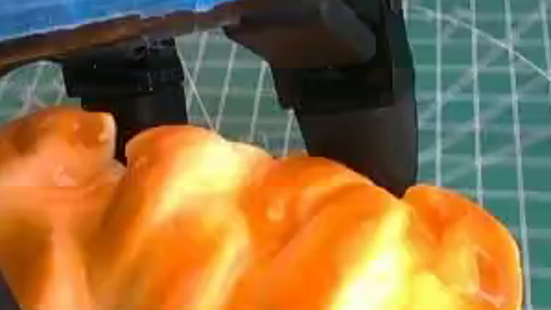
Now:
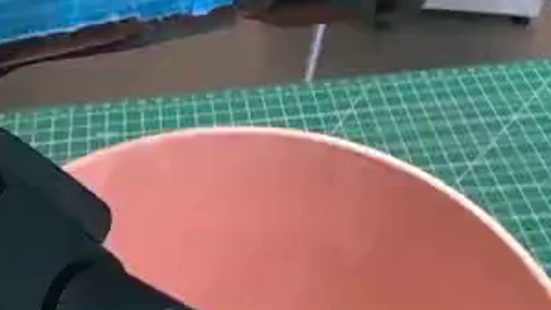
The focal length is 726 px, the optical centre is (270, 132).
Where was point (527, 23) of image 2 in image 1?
out of view
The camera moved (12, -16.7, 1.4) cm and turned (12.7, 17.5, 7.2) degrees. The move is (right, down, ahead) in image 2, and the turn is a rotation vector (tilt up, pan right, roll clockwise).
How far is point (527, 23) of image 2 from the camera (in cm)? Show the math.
Same point in image 1: out of view, so can't triangulate
Depth ≈ 148.5 cm
